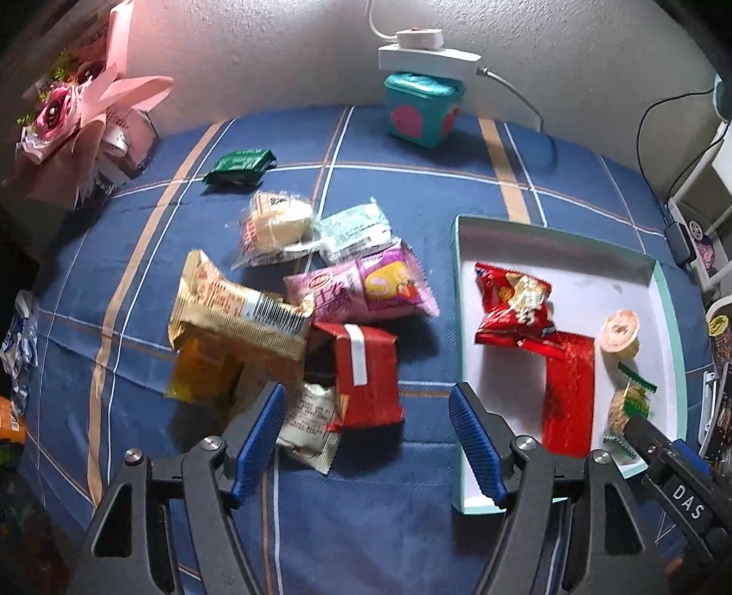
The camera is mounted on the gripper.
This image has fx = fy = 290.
teal box (x, y): (420,109)
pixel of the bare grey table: can't see any bare grey table
deeper object, the surface at (152,319) vs the surface at (300,370): the surface at (152,319)
estimated depth of the pink pack: 20 centimetres
